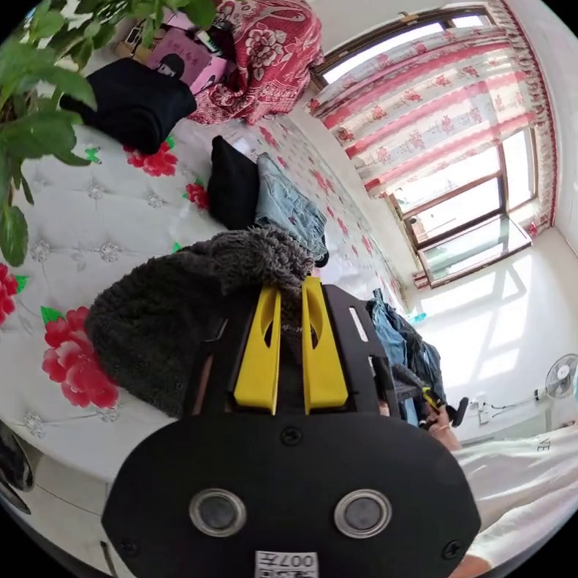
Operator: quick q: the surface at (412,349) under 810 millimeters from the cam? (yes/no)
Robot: no
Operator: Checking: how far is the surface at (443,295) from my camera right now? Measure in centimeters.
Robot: 221.7 centimeters
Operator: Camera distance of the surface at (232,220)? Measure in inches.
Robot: 16.7 inches
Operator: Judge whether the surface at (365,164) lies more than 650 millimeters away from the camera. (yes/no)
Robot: yes
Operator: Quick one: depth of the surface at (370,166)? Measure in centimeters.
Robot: 145.8 centimeters
